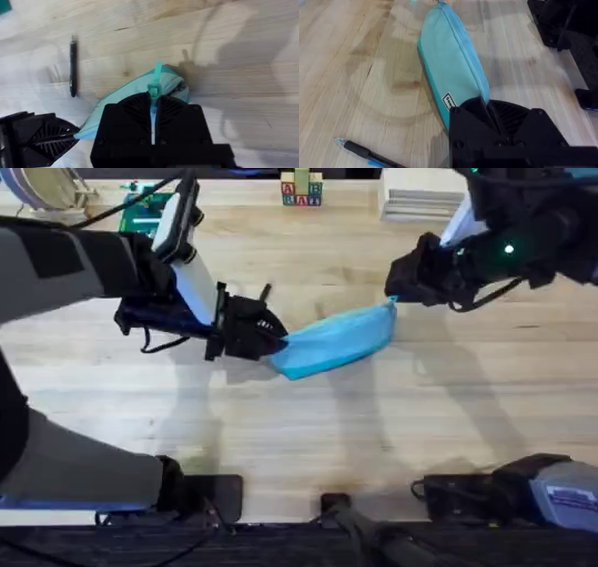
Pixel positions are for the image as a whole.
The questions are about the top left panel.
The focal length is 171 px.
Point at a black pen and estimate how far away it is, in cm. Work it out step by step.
Location: (73, 67)
Opposite edges: (73, 35), (73, 97)
Apparent size = 97 − 35 = 62 px
Real size ≈ 14.4 cm
Depth = focal length × real size ÷ apparent size = 171 × 14.4 ÷ 62 = 39.7 cm
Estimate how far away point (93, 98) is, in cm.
39.4
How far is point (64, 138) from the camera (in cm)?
30.1
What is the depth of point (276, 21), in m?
0.220
